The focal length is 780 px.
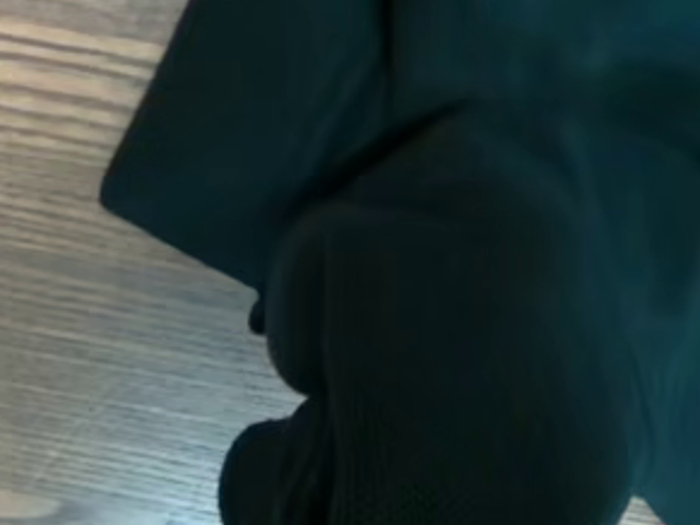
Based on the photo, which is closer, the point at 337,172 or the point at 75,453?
the point at 337,172

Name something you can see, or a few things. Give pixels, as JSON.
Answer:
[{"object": "black cloth", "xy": [515, 302]}]

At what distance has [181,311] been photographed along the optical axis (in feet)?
0.849

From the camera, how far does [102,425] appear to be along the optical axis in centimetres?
26.8

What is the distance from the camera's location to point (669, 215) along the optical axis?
9.73 inches

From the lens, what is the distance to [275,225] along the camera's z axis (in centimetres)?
24.5

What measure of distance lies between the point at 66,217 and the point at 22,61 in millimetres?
50

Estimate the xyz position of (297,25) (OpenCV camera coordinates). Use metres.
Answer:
(-0.016, -0.070, 0.234)

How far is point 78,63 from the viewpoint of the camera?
0.241m

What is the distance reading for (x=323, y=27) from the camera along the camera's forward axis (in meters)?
0.235

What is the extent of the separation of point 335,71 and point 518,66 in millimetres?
54

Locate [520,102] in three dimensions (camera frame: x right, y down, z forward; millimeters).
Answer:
(51, -48, 239)

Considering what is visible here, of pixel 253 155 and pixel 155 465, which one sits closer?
pixel 253 155

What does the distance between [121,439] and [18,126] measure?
11.0cm

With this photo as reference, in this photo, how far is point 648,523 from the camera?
276 mm

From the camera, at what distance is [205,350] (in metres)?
0.262

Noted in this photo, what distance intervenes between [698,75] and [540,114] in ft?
0.158
